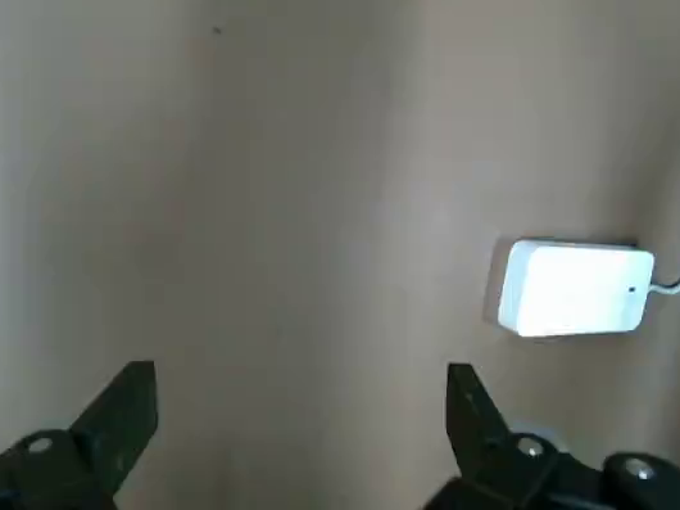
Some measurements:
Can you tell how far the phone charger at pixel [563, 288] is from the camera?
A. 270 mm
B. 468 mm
B

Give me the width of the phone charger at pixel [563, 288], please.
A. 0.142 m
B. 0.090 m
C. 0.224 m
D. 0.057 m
B

